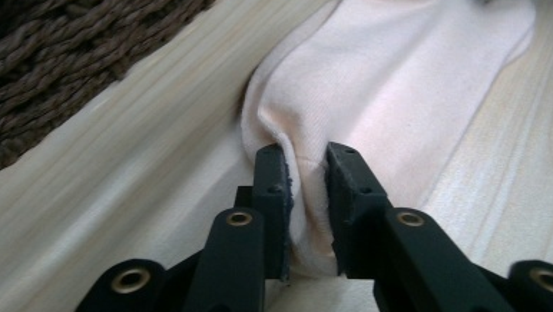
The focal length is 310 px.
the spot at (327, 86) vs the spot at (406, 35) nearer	spot at (327, 86)
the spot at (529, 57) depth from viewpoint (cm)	15
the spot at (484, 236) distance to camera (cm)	12
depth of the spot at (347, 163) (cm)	9
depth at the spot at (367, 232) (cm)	8
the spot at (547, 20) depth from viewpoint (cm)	16
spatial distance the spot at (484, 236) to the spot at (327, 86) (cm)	8
